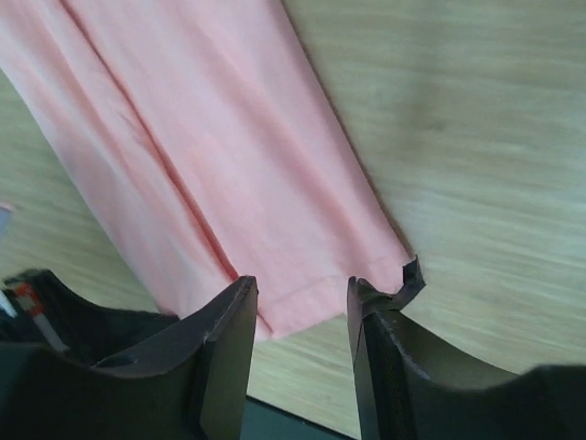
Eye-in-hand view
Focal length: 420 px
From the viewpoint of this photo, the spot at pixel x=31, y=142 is 0.354 m away.
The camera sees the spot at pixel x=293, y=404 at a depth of 0.338 m.
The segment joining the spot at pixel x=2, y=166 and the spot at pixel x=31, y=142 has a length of 0.053 m.
